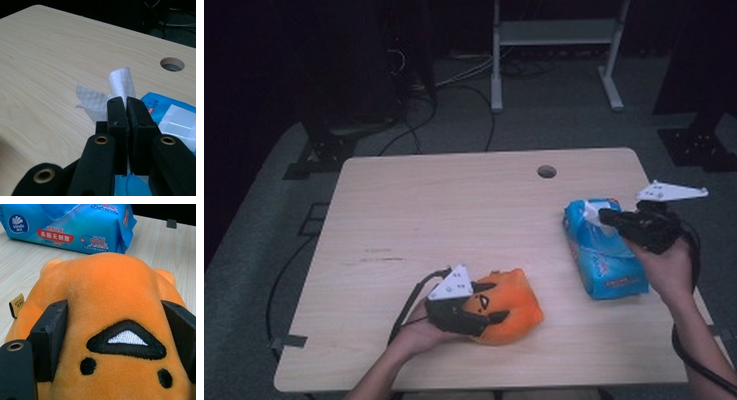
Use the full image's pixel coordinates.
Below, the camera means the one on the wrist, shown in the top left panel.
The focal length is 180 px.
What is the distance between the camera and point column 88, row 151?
2.5 inches.
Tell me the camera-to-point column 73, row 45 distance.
17.4 inches.
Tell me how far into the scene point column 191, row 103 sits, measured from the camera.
11.4 inches.
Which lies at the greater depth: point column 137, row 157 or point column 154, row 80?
Point column 154, row 80.
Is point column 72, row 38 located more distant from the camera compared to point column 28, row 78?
Yes.
